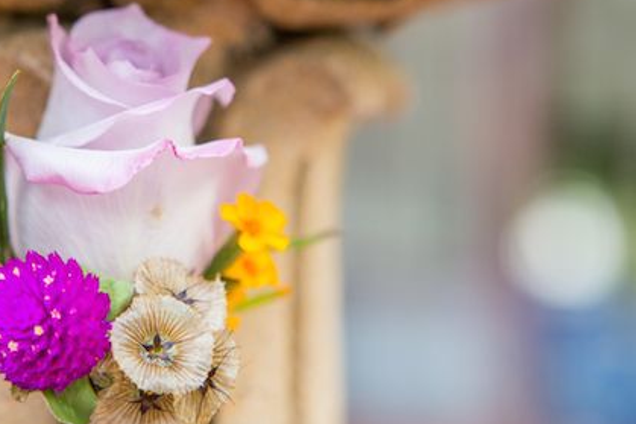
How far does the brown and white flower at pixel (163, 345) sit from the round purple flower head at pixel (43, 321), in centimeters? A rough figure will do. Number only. 2
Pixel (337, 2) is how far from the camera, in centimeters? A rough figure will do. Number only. 42
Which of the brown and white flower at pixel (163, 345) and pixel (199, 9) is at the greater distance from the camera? pixel (199, 9)
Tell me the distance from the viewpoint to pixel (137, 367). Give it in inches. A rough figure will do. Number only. 13
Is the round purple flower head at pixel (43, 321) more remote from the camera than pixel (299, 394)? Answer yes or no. No
